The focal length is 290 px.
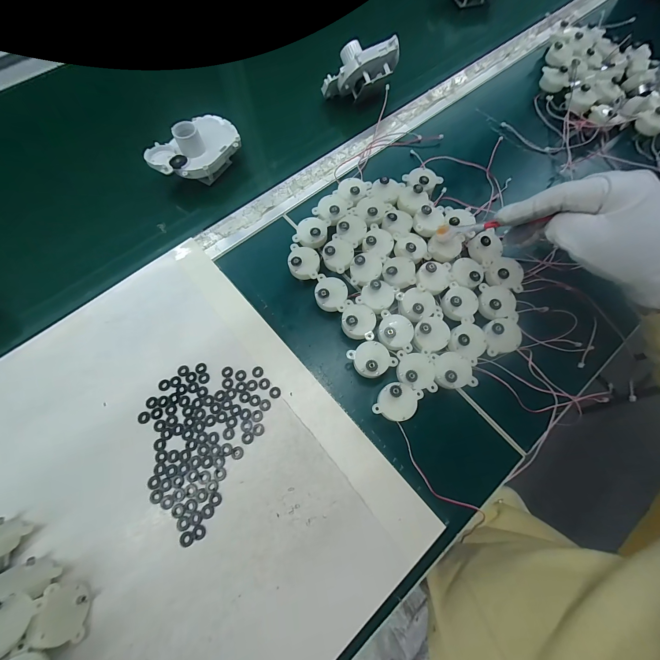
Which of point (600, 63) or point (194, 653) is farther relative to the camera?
point (600, 63)

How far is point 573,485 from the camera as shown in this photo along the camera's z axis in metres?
0.978

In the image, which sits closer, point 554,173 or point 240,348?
point 240,348

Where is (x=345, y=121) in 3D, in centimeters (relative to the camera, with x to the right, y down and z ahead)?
(2.3, -31.6, 44.4)

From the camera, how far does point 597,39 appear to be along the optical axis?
413 mm

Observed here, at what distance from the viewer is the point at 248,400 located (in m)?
0.275

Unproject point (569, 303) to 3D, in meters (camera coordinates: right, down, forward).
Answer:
(0.243, -0.027, 0.296)

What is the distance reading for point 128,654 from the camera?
211 millimetres

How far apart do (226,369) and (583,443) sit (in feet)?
3.992

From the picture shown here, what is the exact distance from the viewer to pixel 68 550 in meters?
0.235

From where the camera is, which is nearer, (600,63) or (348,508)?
(348,508)

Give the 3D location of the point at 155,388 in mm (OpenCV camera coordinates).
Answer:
(-166, 56, 278)

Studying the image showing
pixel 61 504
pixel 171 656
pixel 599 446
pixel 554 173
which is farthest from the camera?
pixel 599 446

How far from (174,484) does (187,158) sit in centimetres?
34.4

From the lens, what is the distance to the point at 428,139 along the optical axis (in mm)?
389

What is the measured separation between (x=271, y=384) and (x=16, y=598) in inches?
8.36

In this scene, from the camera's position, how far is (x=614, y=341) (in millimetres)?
290

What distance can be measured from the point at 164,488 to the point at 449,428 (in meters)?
0.255

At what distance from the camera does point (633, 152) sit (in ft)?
1.273

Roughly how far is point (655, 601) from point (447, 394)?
0.526 ft

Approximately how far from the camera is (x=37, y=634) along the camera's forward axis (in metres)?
0.191

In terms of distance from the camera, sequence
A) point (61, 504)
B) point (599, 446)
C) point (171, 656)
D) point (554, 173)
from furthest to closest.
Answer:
point (599, 446) → point (554, 173) → point (61, 504) → point (171, 656)

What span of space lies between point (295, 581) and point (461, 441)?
179 millimetres
